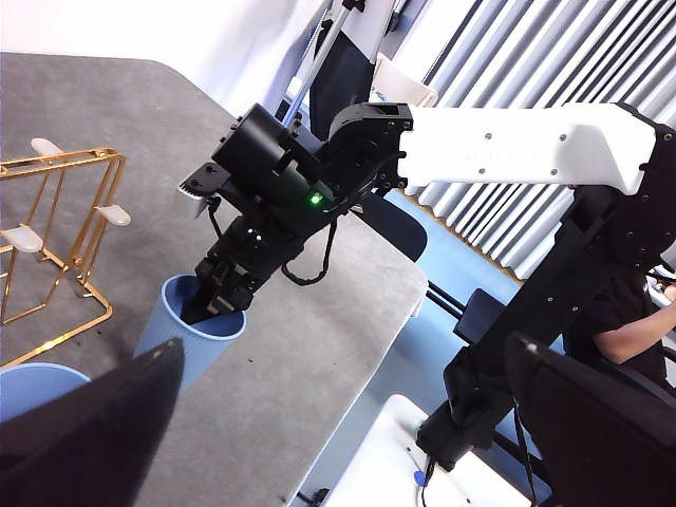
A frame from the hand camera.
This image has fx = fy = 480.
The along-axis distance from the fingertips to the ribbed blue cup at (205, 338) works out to 23.1 cm.
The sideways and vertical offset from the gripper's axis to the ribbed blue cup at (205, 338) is 11.6 cm left and 13.2 cm down.
